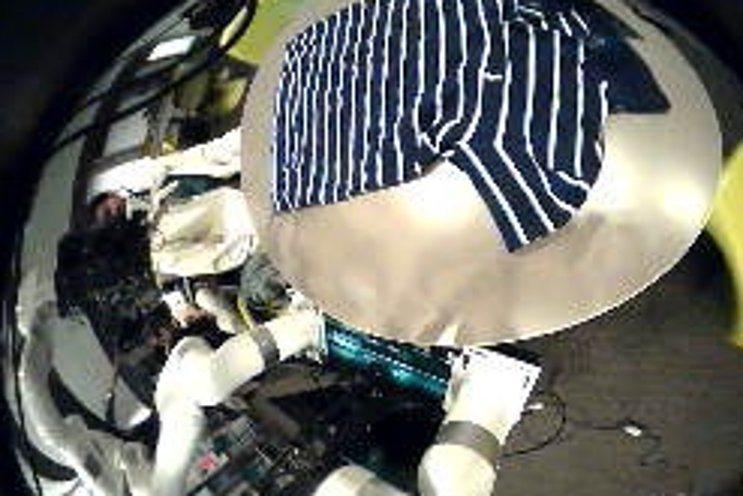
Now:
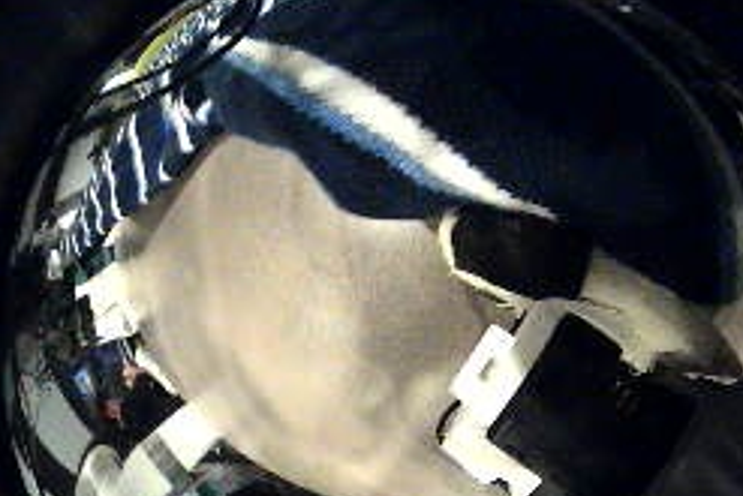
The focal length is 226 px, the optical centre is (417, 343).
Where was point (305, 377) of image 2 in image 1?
[457, 254]
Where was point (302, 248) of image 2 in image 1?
[473, 212]
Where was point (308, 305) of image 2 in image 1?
[470, 228]
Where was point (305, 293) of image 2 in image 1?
[470, 224]
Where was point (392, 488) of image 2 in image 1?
[475, 315]
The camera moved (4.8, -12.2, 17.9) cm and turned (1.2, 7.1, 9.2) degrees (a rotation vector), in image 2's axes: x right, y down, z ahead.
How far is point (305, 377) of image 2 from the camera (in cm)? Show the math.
Same point in image 1: (457, 254)
Lens distortion: too large to triangulate
Depth: about 9.2 cm
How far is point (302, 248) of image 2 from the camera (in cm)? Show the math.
Same point in image 1: (473, 212)
Lens distortion: too large to triangulate
Depth: about 6.4 cm
